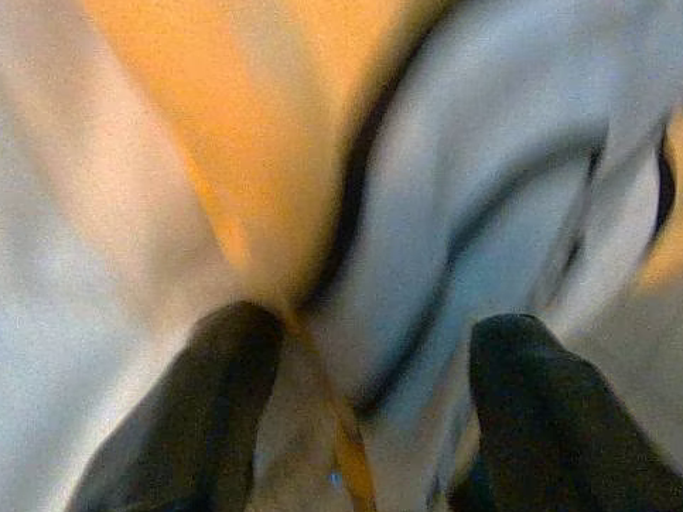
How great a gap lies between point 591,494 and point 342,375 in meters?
0.047

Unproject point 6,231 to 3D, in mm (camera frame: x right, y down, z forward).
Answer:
(-44, -3, 75)

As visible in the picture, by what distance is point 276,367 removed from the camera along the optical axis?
92 millimetres

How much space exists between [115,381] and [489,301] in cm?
7.0

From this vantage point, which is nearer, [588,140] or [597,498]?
[597,498]

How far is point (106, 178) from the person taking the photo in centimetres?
7.8

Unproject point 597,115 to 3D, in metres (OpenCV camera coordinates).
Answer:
(0.052, -0.028, 0.118)

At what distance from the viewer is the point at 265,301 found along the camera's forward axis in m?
0.089

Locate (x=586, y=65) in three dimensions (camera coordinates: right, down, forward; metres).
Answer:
(0.045, -0.035, 0.108)

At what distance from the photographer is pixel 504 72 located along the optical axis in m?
0.093

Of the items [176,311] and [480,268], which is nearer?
[176,311]

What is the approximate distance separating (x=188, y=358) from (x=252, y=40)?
43 mm

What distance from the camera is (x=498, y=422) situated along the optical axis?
84 mm

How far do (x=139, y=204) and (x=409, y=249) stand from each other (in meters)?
0.041

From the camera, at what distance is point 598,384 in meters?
0.075

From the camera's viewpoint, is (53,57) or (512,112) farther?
(512,112)

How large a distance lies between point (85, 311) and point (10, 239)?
1.5cm

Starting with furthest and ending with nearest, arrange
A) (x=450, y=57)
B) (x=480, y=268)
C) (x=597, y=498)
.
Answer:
(x=480, y=268) > (x=450, y=57) > (x=597, y=498)

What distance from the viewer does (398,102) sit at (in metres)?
0.080

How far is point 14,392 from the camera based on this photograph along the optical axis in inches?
3.22

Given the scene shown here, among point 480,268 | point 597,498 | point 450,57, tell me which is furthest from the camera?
point 480,268

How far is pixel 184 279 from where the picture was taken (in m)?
0.085

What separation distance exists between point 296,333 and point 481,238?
39 millimetres
